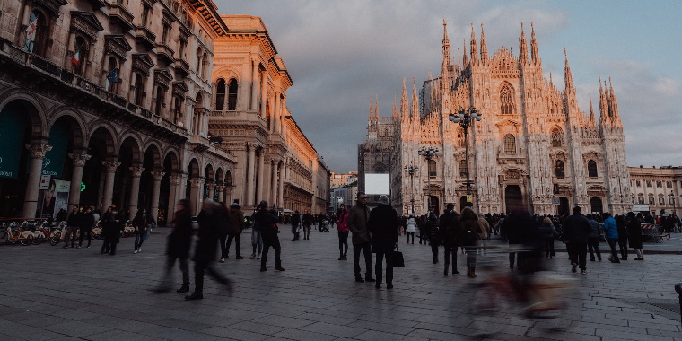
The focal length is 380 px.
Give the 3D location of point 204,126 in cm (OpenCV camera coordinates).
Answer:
(-1133, -360, 3111)

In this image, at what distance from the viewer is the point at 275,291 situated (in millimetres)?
6715

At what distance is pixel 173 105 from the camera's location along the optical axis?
2622cm

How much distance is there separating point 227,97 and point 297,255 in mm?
28125

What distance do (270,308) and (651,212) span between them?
89.1 meters

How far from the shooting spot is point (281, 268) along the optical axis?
30.0ft

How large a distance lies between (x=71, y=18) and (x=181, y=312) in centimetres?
1813

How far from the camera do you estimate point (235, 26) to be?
38344mm

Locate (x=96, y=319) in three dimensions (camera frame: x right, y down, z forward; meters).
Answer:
(-3.04, 1.85, 4.67)

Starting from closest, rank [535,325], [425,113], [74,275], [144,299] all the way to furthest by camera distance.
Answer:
[535,325], [144,299], [74,275], [425,113]

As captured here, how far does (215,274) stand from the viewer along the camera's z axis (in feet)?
19.6

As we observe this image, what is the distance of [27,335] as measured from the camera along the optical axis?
3979mm

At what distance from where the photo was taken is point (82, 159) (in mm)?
17875

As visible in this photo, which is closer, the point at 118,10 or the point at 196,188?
the point at 118,10

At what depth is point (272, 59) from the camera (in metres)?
44.3

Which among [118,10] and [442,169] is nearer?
[118,10]

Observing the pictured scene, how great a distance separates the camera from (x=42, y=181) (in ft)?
50.6

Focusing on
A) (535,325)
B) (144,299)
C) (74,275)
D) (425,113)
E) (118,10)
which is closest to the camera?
(535,325)

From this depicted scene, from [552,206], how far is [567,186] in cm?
396

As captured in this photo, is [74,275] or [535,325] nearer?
[535,325]

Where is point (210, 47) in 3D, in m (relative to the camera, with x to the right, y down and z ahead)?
(-11.28, -10.66, 32.47)

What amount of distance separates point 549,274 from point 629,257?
12.9 meters

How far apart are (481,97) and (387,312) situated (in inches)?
2049
